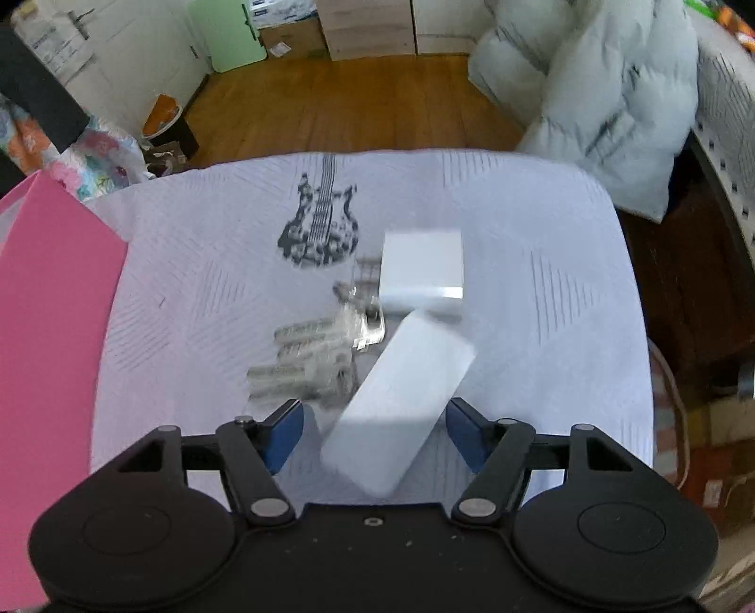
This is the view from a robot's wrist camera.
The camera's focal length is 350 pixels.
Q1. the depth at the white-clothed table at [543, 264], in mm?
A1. Roughly 179 mm.

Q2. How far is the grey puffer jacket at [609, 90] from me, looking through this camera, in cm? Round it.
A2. Close to 36 cm.

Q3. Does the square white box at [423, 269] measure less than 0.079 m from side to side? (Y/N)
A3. Y

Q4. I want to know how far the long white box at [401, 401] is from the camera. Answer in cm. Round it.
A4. That's 14 cm.

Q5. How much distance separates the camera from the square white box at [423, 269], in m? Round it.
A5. Roughly 0.16 m.

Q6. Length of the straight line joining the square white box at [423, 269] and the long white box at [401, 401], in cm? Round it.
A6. My estimate is 6 cm.

